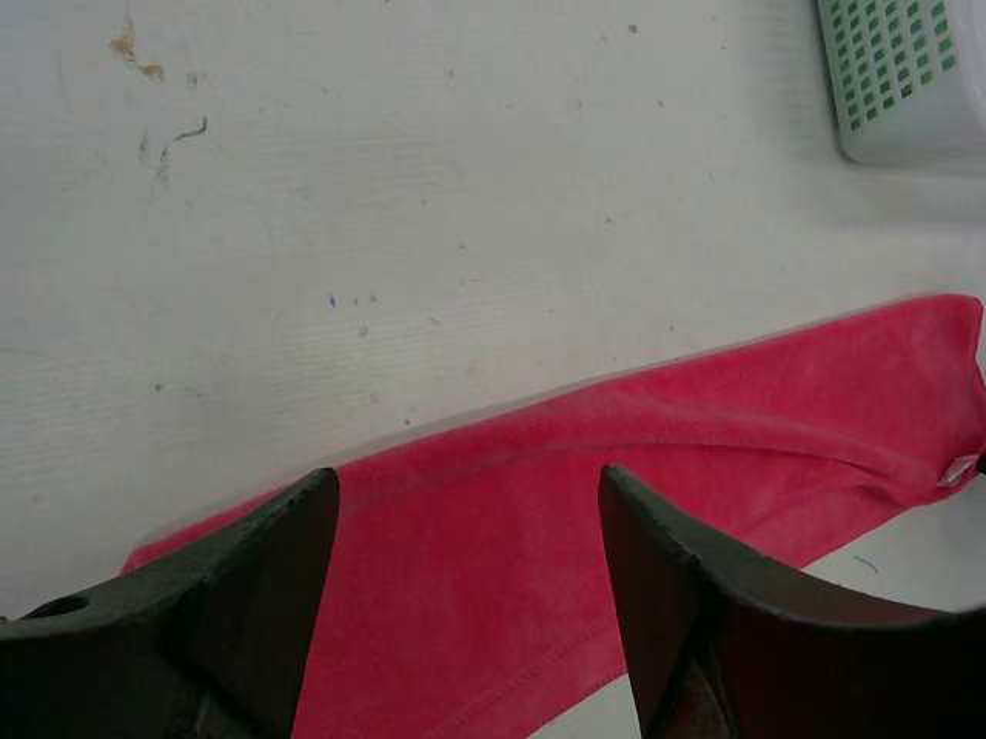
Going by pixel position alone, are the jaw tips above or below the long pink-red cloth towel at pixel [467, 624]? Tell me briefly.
In the camera image, the jaw tips are above the long pink-red cloth towel at pixel [467, 624].

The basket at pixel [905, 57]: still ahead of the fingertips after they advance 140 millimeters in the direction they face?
Yes

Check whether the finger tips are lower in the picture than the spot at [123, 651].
No.

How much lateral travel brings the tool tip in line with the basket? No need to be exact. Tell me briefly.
252 millimeters to the right.

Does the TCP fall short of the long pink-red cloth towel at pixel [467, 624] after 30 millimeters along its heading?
No

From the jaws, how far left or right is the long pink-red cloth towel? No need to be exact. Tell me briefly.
8 millimeters to the left, more or less.

